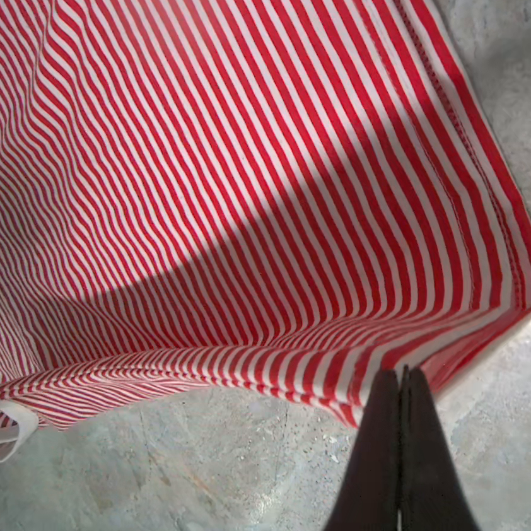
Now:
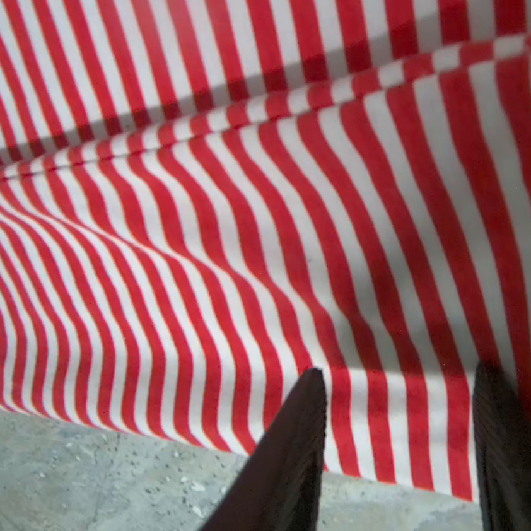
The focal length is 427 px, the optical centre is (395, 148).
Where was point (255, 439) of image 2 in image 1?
[359, 392]
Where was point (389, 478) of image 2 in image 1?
hidden
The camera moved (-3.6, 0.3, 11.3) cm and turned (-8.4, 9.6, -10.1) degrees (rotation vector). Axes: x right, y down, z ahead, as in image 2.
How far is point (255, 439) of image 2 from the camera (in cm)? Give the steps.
In image 1: (359, 392)
Lens distortion: small, but non-square pixels can throw off triangulation
Estimated depth ≈ 11.9 cm
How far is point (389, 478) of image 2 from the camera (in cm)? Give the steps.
In image 1: hidden, so can't triangulate
Estimated depth ≈ 10.8 cm
